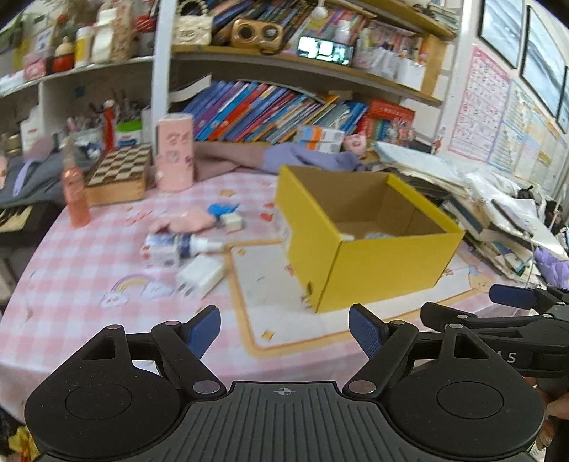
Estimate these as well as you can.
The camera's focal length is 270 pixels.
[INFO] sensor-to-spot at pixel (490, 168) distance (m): 1.384
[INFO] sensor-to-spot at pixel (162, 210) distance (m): 0.469
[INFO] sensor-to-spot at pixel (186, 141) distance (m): 0.487
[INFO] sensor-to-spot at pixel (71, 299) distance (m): 0.267
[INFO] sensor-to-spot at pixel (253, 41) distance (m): 0.530
